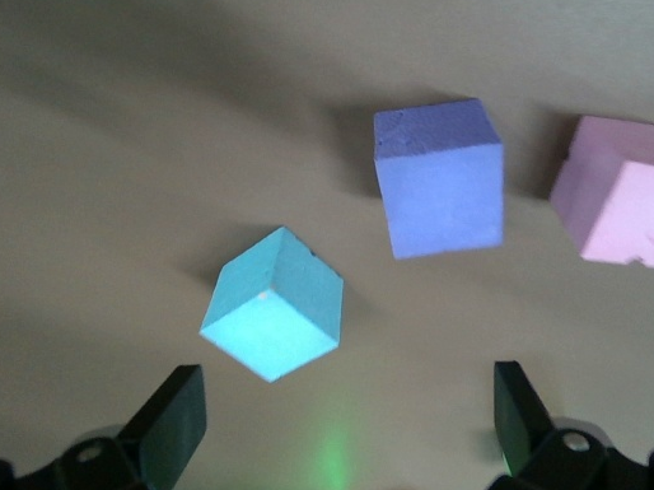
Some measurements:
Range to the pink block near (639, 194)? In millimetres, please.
247 mm or so.
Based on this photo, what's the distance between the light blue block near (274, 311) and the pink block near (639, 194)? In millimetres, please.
Somewhere around 209 mm.
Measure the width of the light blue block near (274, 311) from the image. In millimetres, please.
91 mm
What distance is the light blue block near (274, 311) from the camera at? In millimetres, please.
The light blue block near (274, 311) sits about 287 mm away.
